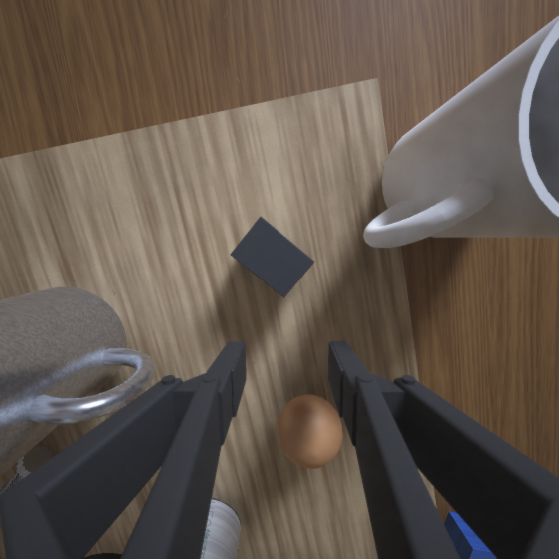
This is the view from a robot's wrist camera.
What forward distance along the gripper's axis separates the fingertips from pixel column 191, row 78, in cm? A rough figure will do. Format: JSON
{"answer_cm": 4}
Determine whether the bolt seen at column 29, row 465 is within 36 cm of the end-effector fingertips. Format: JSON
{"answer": true}
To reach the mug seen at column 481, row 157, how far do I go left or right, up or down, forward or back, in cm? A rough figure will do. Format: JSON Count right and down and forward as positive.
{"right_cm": 7, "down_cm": -9, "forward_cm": -3}
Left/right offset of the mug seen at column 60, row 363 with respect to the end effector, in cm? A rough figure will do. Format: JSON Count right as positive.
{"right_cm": -11}
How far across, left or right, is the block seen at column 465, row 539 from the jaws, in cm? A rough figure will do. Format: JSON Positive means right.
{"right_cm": 13}
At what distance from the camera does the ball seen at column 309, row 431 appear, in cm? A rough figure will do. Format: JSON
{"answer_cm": 16}
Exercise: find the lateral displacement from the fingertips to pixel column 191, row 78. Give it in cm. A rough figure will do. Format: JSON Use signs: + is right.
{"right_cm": -6}
